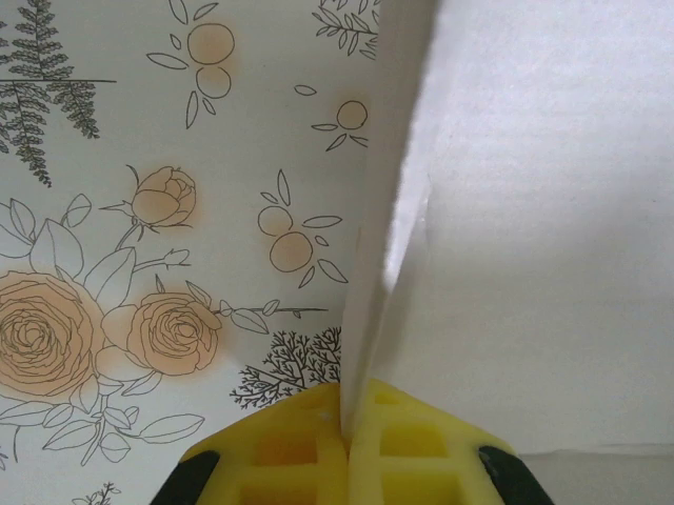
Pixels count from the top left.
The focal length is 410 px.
Prompt: What distance separates the paper box at (x=548, y=210) from the camera? Give it in cm. Tell me briefly.
Response: 12 centimetres or so.

Prompt: Tell me whether point (x=7, y=209) is closer to the camera than point (x=234, y=432). Reply YES or NO.
Response: NO

Prompt: Range to point (x=159, y=372)? Give it in cm. Tell me briefly.
Response: Maybe 12 centimetres.

Prompt: how far is it point (x=425, y=85) to the paper box at (x=548, y=210)
Give it in cm. Tell me briefly.
Response: Just about 5 centimetres.

Prompt: Can you tell how far point (x=645, y=267) is from the camera? Give it in cm. Tell me briefly.
Response: I'd say 12 centimetres.

Prompt: Work out how far point (x=590, y=63) is from the camera's viewpoint. Give it in cm. Tell me briefly.
Response: 11 centimetres.

